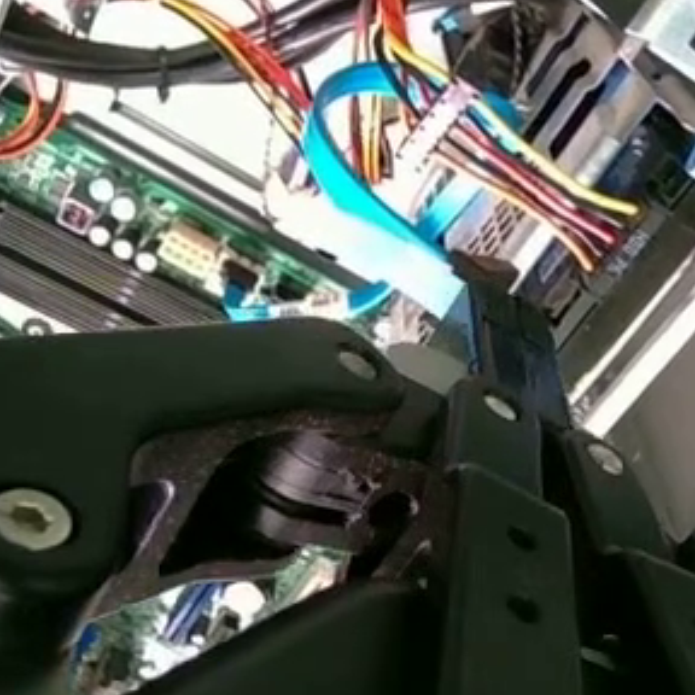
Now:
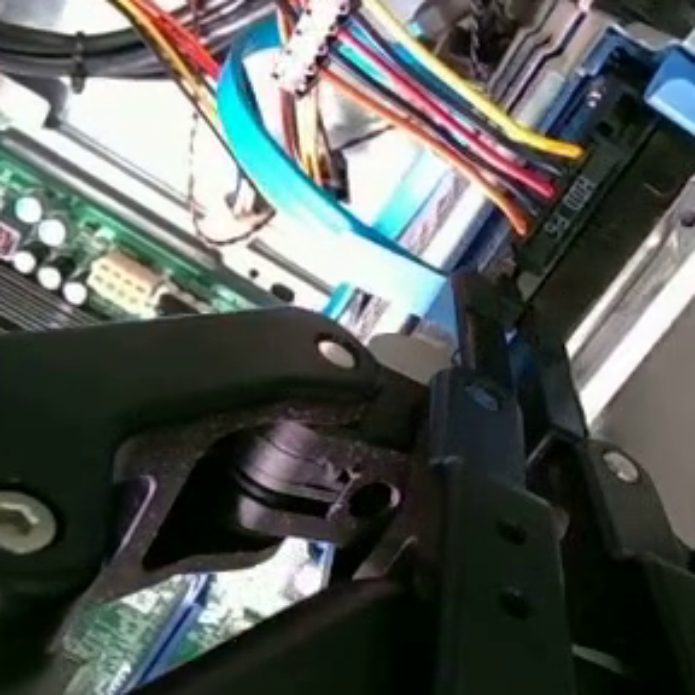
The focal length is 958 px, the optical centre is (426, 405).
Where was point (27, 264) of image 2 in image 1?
[102, 237]
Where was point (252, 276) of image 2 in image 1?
[301, 239]
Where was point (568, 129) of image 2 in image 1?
[621, 182]
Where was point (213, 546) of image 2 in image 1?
on the gripper
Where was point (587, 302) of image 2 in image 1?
[629, 316]
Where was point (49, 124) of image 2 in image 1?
[115, 108]
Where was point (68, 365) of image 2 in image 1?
on the gripper
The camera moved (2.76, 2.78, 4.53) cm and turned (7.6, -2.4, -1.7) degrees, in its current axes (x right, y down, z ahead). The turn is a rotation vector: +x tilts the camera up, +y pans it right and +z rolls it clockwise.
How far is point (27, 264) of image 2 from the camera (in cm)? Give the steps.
Match in image 1: (102, 237)
Lens distortion: small
Without the rotation = (102, 237) rotated by (-7.6, 2.4, 1.7) degrees = (154, 358)
Parallax in x = 154 - 27 = 127 px
Pixels from centre = 154 - 426 = -272 px
Depth = (focal length · move right - pixels from centre · move ahead) / parallax = (958 · 2.76 - (-272) · 4.53) / 127 = (2644.08 - (-1232.16)) / 127 = 3876.24 / 127 = 30.5 cm
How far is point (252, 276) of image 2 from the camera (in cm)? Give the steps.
Match in image 1: (301, 239)
Lens distortion: small
Without the rotation = (301, 239) rotated by (-7.6, 2.4, 1.7) degrees = (346, 365)
Parallax in x = 346 - 252 = 94 px
Pixels from centre = 346 - 426 = -80 px
Depth = (focal length · move right - pixels from centre · move ahead) / parallax = (958 · 2.76 - (-80) · 4.53) / 94 = (2644.08 - (-362.4)) / 94 = 3006.48 / 94 = 32.0 cm
